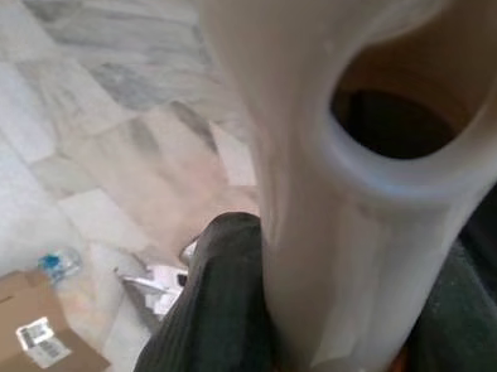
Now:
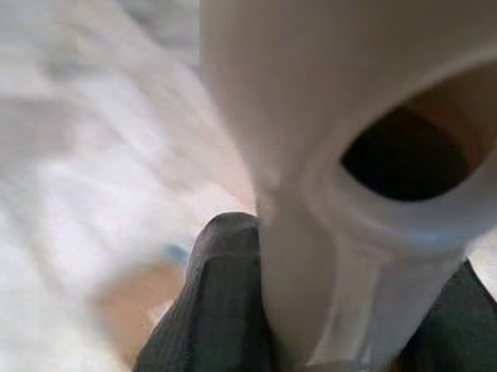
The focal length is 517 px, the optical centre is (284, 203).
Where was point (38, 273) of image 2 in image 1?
out of view
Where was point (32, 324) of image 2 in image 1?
out of view
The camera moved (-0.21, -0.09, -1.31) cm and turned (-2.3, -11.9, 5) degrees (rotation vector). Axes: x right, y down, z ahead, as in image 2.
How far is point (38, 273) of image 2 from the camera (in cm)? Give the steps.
Same point in image 1: out of view, so can't triangulate
Depth: about 94.0 cm
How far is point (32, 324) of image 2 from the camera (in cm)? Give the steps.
Same point in image 1: out of view, so can't triangulate
Depth: about 88.1 cm
